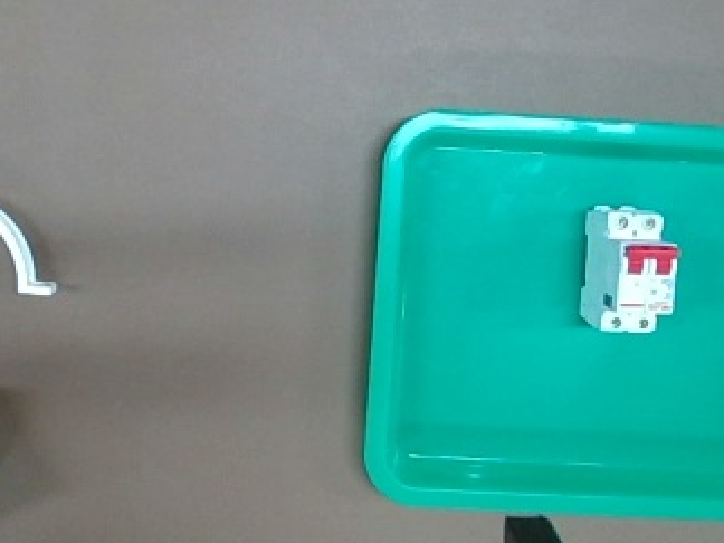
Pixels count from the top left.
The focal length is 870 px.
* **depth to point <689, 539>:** 0.63 m.
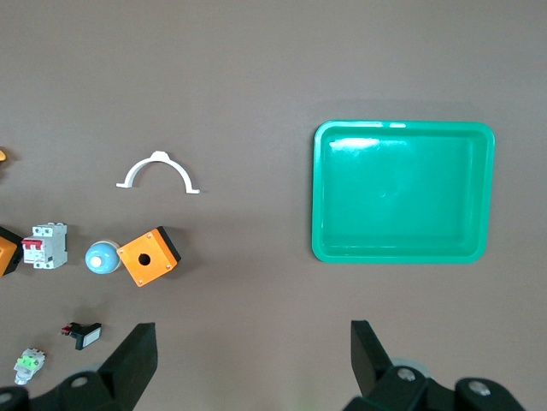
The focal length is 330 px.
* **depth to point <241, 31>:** 0.59 m.
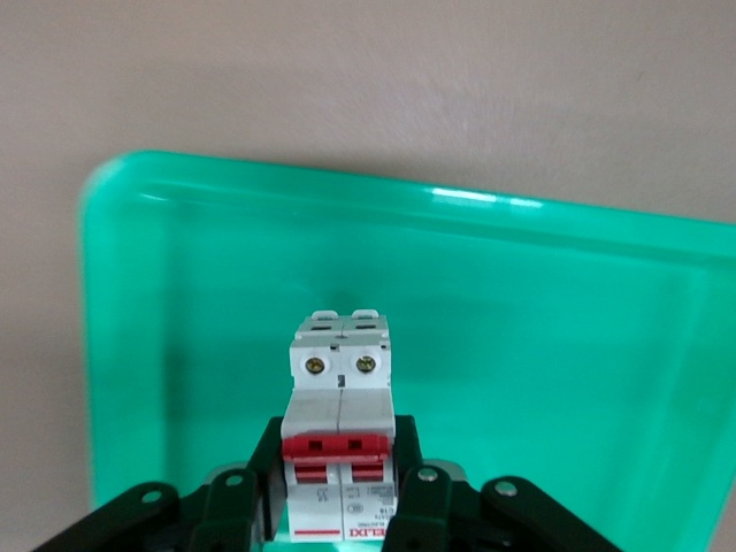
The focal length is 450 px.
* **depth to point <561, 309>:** 0.23 m.
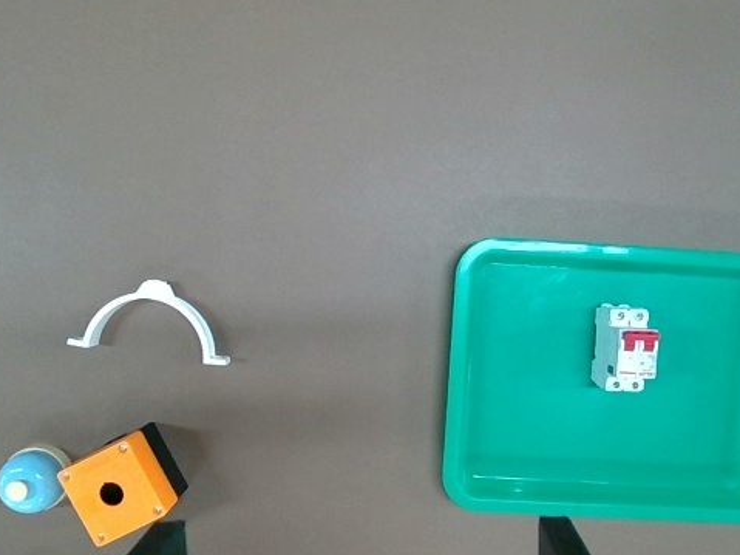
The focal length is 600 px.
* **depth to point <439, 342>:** 0.58 m.
